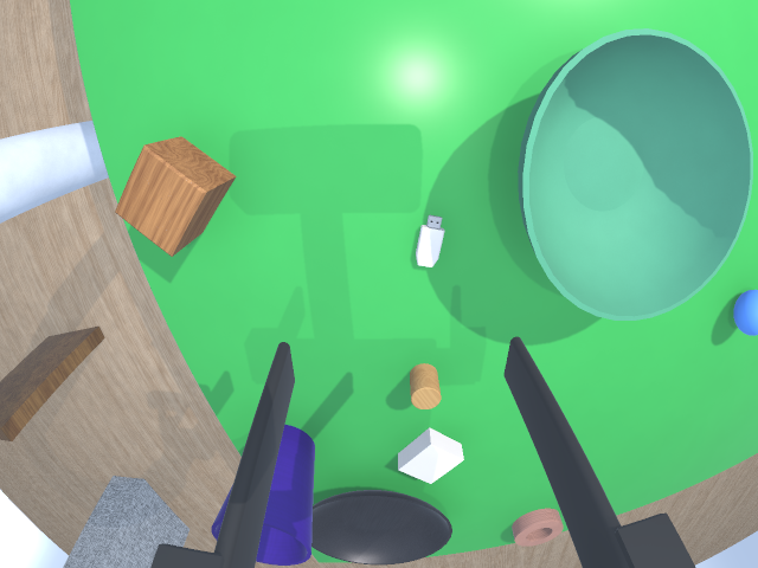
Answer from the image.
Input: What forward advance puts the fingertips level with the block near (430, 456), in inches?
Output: About 3.7 in.
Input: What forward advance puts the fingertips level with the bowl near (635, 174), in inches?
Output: About 4.0 in.
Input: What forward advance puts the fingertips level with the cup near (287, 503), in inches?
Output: About 1.5 in.
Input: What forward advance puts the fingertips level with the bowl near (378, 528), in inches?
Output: About 4.5 in.
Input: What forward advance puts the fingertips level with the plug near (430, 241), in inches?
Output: About 4.1 in.
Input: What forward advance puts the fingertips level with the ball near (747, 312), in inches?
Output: About 2.9 in.
